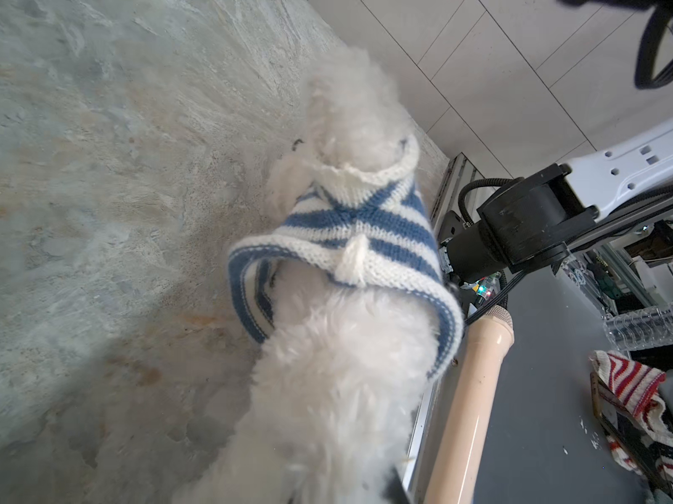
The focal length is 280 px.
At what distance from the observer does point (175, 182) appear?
237mm

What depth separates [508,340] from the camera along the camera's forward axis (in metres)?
0.292

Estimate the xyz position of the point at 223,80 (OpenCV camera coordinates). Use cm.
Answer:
(-12.1, -17.3, 32.1)

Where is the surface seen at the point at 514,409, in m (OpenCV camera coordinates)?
(0.211, 0.175, 0.315)

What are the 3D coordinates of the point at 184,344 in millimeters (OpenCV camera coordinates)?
(-100, 57, 188)

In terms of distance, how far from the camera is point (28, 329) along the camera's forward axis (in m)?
0.155

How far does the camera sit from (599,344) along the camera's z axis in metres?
0.534

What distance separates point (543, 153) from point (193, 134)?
61.1cm

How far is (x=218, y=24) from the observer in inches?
14.14

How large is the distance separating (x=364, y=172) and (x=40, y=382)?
0.627 feet

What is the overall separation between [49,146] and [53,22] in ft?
0.398

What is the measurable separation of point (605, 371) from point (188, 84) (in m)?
0.722

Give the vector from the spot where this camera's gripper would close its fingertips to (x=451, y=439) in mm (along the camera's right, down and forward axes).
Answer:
(97, 97, 142)

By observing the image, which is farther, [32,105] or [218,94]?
[218,94]

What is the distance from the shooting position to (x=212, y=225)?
23.6 cm

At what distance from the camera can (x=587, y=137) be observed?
0.507 metres

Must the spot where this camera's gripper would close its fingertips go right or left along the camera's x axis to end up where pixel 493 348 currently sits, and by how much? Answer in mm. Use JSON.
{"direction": "right", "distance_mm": 161}

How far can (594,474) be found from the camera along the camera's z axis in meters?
0.343

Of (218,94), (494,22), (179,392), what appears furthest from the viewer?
(494,22)

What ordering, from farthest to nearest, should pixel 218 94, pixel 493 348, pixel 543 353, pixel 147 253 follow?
pixel 543 353 → pixel 218 94 → pixel 493 348 → pixel 147 253

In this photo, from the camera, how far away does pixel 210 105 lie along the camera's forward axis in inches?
11.62

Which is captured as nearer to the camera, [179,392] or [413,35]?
[179,392]

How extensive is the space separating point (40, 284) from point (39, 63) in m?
0.168

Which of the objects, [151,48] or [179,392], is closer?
[179,392]

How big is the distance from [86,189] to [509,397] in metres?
0.446

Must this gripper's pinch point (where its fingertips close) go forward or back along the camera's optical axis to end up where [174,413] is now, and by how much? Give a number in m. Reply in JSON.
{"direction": "forward", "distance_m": 0.077}

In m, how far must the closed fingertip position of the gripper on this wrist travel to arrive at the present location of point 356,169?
0.086
